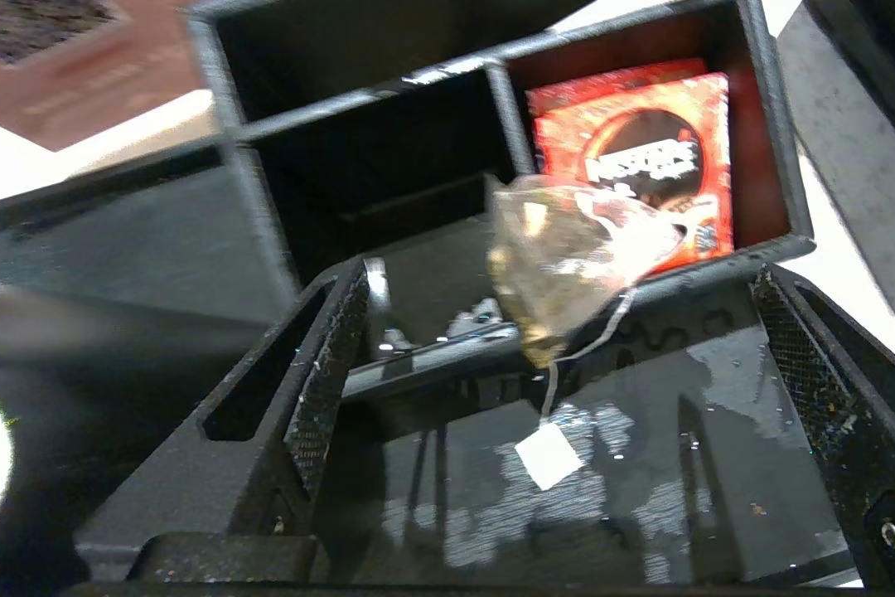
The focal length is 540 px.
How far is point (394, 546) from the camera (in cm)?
21.4
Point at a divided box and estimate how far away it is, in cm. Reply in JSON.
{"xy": [779, 149], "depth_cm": 16.6}
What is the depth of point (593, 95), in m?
0.182
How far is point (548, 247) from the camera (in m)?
0.146
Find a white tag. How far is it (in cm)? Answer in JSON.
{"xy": [548, 453], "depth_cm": 21.6}
